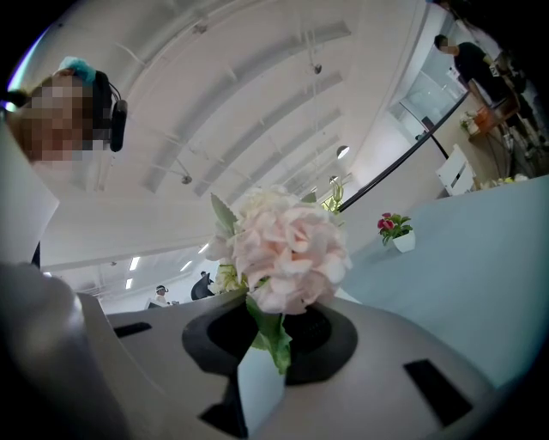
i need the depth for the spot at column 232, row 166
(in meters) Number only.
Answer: 3.52
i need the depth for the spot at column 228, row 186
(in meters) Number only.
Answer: 4.31
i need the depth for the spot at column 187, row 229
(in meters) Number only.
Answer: 2.92
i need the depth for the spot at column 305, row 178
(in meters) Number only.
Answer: 6.48
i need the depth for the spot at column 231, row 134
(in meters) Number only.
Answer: 2.71
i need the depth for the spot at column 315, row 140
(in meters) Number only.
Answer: 4.40
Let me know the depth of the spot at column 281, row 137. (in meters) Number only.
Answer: 3.64
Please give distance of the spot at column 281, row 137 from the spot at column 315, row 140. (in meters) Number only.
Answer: 1.61
